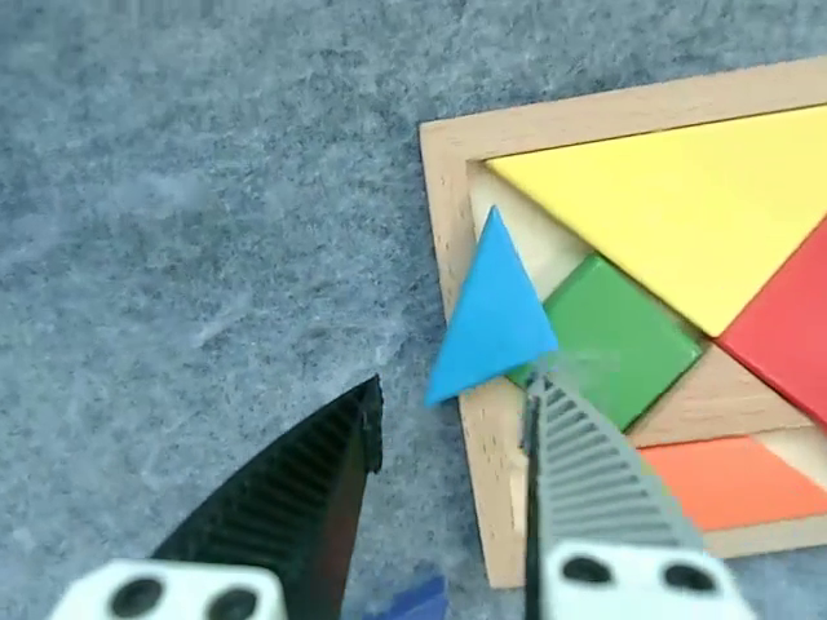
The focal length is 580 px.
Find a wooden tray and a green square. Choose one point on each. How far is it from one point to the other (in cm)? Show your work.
Wooden tray: at (446, 195), depth ≈ 13.2 cm
Green square: at (614, 341), depth ≈ 13.7 cm
Difference across the image ≈ 5.2 cm
Depth difference = 13.7 - 13.2 = 0.5 cm
Straight-line distance = √(difference across the image² + depth difference²) = √(5.2² + 0.5²) = 5.2 cm
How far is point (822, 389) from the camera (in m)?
0.140
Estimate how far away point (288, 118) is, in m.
0.136
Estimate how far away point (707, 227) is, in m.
0.132
